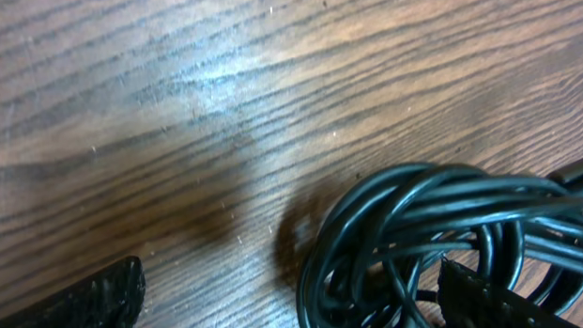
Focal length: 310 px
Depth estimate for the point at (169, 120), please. 11.3 centimetres
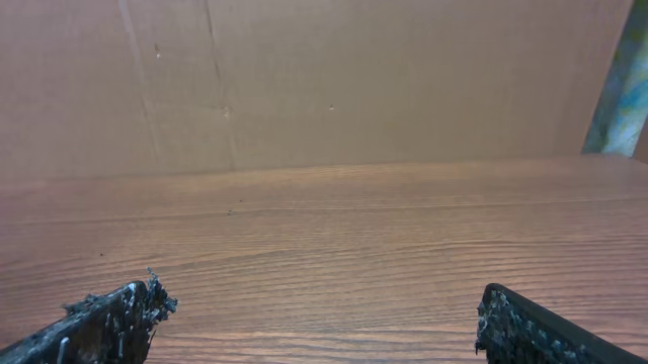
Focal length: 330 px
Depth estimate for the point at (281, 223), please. 46.2 centimetres
